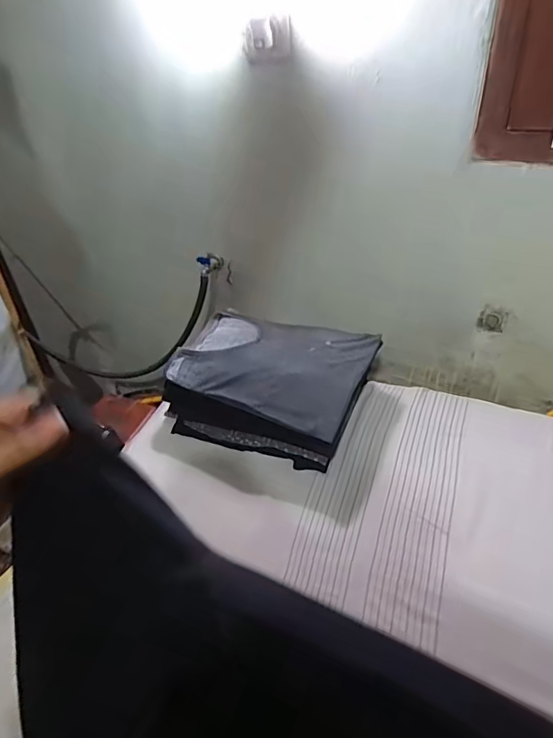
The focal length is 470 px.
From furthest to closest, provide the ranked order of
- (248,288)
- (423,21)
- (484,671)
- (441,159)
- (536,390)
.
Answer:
(248,288), (536,390), (441,159), (423,21), (484,671)

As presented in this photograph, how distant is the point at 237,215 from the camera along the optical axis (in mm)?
1105

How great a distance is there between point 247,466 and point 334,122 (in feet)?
2.123

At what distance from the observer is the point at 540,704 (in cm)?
60.5

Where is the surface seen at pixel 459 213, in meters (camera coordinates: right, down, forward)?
(0.328, -0.280, 0.853)

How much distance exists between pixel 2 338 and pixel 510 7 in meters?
1.068

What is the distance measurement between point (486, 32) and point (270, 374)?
604 mm

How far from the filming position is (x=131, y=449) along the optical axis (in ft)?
3.007

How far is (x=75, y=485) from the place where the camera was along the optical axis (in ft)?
0.966

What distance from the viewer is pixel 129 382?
156.7cm

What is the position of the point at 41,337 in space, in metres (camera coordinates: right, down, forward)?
(-0.858, -0.115, 1.738)

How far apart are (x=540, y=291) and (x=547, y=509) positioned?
1.271ft

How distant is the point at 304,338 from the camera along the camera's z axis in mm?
882

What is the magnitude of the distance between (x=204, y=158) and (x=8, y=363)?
0.622 metres

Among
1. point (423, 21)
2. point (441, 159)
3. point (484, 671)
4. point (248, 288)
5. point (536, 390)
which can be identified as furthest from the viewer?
point (248, 288)

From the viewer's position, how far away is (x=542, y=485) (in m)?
0.772

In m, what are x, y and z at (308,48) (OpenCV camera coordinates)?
(0.053, -0.541, 0.803)

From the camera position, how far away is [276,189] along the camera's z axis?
104.3 cm

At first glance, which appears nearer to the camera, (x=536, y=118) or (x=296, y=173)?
(x=536, y=118)

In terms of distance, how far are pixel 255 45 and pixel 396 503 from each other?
2.666ft

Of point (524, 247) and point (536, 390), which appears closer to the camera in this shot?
point (524, 247)

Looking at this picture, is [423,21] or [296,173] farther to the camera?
[296,173]

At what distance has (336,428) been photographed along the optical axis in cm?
76.1
